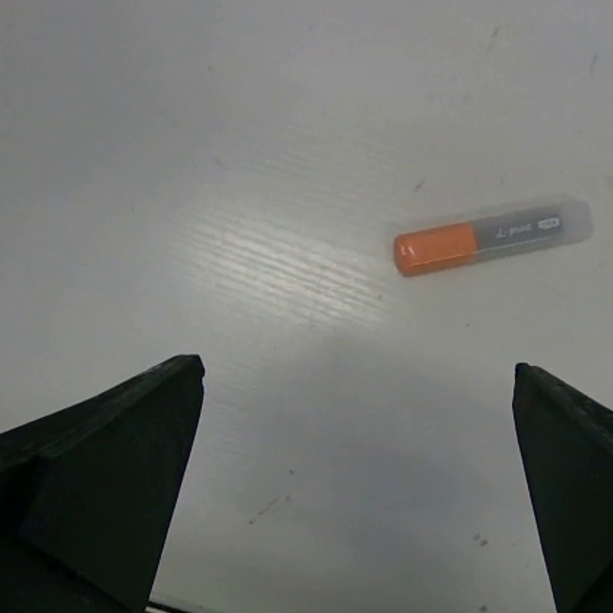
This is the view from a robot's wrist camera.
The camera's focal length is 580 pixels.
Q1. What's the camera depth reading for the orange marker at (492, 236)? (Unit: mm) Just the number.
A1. 329

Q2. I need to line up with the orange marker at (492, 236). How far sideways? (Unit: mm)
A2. 70 to the right

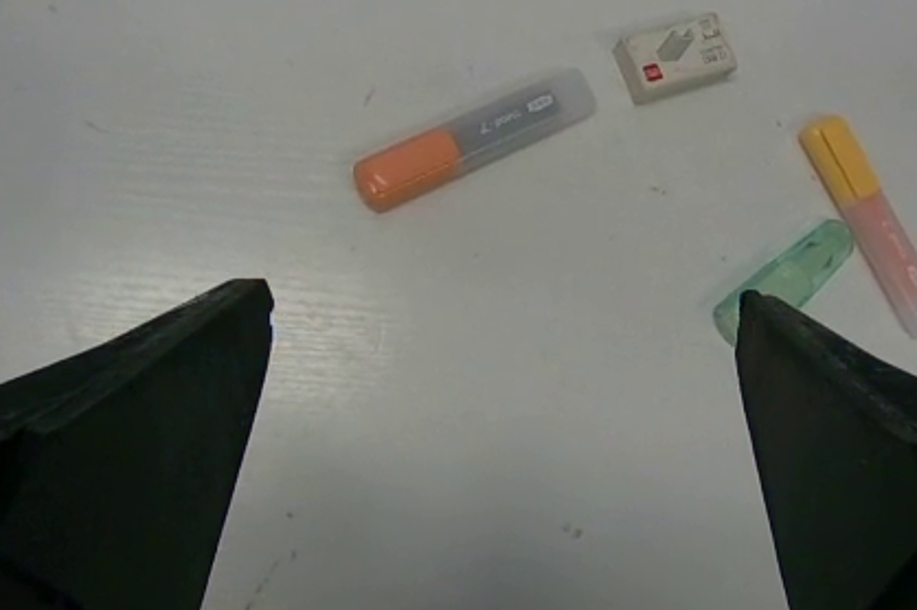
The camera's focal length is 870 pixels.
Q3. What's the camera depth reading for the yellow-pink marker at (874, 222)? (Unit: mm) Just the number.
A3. 424

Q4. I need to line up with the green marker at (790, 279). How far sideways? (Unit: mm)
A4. 127 to the right

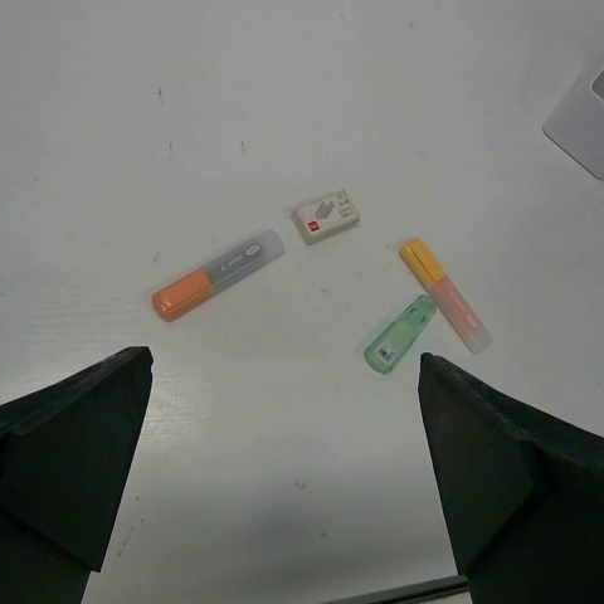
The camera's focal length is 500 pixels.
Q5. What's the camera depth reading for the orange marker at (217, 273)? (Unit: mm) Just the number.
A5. 395

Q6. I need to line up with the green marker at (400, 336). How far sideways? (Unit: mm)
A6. 88 to the right

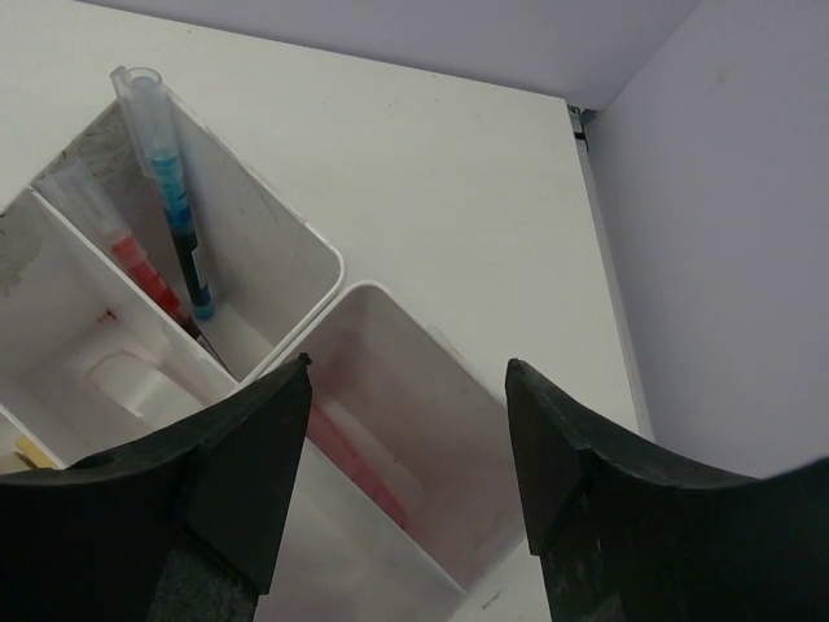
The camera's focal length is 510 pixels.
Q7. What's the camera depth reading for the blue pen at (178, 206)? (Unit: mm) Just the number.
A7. 198

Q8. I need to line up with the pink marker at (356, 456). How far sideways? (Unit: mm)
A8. 31 to the left

